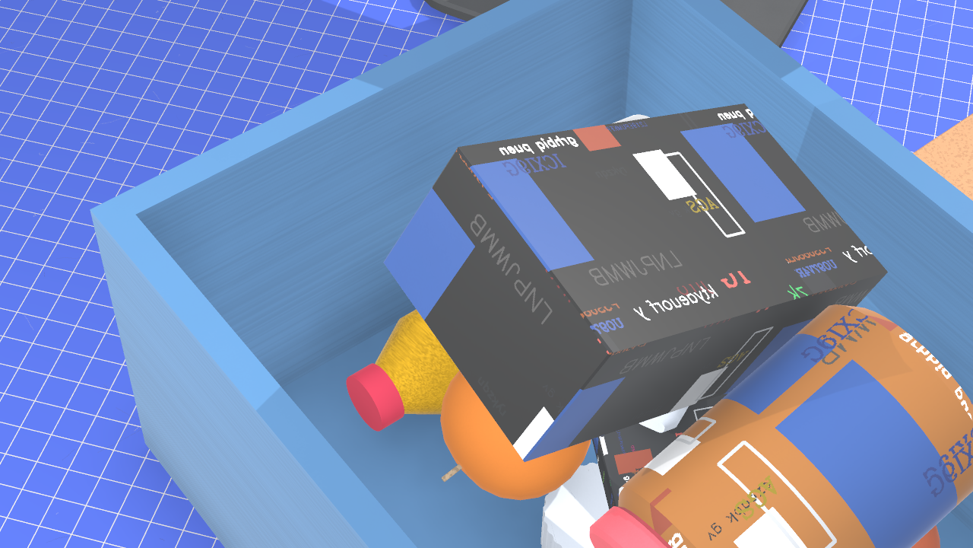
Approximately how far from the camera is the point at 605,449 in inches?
28.59

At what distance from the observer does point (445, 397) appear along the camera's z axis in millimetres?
788

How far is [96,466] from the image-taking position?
0.85 m

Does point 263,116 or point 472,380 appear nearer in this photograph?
point 472,380

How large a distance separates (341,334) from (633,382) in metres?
0.28

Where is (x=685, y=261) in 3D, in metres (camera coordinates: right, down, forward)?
(0.073, -0.005, 0.644)

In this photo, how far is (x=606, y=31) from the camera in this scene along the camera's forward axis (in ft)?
2.80

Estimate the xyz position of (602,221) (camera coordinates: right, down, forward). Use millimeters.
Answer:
(42, -19, 636)

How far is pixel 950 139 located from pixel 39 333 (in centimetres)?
48.1

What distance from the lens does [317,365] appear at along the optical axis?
880 millimetres

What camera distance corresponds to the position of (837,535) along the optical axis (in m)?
0.62

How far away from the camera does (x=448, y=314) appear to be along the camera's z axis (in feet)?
2.10

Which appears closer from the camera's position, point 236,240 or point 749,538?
point 749,538

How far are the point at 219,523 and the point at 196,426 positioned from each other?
0.07 meters

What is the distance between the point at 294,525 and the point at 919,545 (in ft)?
0.90

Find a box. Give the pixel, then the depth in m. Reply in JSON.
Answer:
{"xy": [622, 269], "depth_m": 0.622}

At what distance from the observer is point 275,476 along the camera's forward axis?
68.1cm
